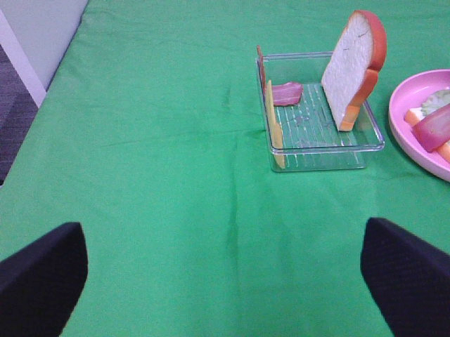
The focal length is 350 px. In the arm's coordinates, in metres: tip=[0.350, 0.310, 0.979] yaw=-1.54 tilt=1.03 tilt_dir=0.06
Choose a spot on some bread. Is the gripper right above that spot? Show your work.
Bread: at (350, 74)
Spot straight below the gripper: below the picture
Error right in the picture ≈ 0.157 m
Error up in the picture ≈ 0.305 m
Picture right, in the arm's axes = (cos(yaw), sin(yaw)) = (cos(-1.54), sin(-1.54)) = (0.031, -1.000)
Picture up, in the arm's axes = (-sin(yaw), cos(yaw)) = (1.000, 0.031)
Move = error right × picture right + error up × picture up = 0.157 × (0.031, -1.000) + 0.305 × (1.000, 0.031) = (0.310, -0.148) m
Target = tip + move = (0.350, 0.310) + (0.310, -0.148) = (0.660, 0.162) m
Length of the move = √(0.310² + (-0.148)²) = 0.344 m
Lined up (within 0.02 m)? 0.344 ≥ 0.02, so no
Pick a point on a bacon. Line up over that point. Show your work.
Bacon: at (288, 93)
Spot straight below the gripper: below the picture
Error right in the picture ≈ 0.093 m
Error up in the picture ≈ 0.345 m
Picture right, in the arm's axes = (cos(yaw), sin(yaw)) = (cos(-1.54), sin(-1.54)) = (0.031, -1.000)
Picture up, in the arm's axes = (-sin(yaw), cos(yaw)) = (1.000, 0.031)
Move = error right × picture right + error up × picture up = 0.093 × (0.031, -1.000) + 0.345 × (1.000, 0.031) = (0.348, -0.082) m
Target = tip + move = (0.350, 0.310) + (0.348, -0.082) = (0.698, 0.228) m
Length of the move = √(0.348² + (-0.082)²) = 0.358 m
Lined up already (within 0.02 m)? 0.358 ≥ 0.02, so no
